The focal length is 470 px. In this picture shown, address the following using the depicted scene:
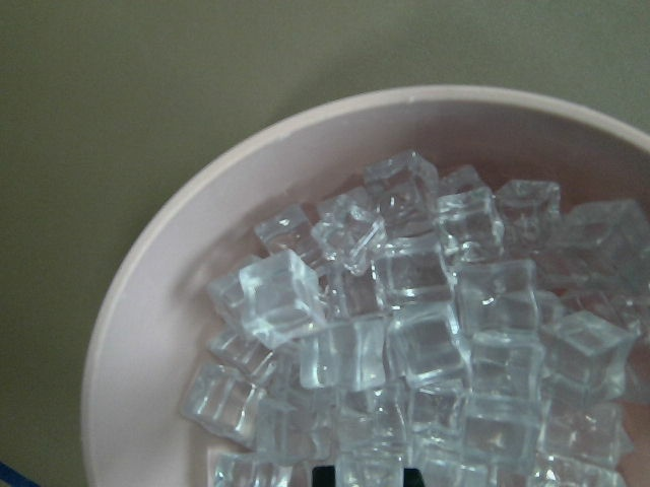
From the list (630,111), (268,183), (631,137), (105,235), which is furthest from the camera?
(105,235)

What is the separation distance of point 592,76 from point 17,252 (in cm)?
28.2

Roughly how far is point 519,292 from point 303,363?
0.250ft

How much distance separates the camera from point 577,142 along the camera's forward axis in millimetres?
122

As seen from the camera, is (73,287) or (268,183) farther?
(73,287)

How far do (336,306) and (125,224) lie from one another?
124mm

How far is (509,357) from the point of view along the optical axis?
0.511 ft

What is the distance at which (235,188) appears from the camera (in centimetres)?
13.6

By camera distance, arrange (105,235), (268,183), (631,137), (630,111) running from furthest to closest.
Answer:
(105,235)
(630,111)
(268,183)
(631,137)

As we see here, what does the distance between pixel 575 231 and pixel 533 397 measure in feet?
0.186

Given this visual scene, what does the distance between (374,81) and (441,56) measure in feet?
0.100

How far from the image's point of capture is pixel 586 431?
0.157m

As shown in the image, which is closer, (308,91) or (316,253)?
(316,253)

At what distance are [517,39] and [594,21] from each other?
3.2 centimetres

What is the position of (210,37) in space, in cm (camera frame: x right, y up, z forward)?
(-5.2, 9.2, 21.1)

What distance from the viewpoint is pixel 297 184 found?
0.167 m

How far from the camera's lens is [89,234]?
0.759ft

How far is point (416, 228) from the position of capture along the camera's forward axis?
0.160m

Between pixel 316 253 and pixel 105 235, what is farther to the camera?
pixel 105 235

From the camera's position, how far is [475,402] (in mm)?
160

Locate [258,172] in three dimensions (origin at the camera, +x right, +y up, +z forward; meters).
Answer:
(-0.020, 0.020, 0.135)

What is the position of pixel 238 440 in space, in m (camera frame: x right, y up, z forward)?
(-0.035, -0.079, 0.186)

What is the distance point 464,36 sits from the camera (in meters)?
0.201
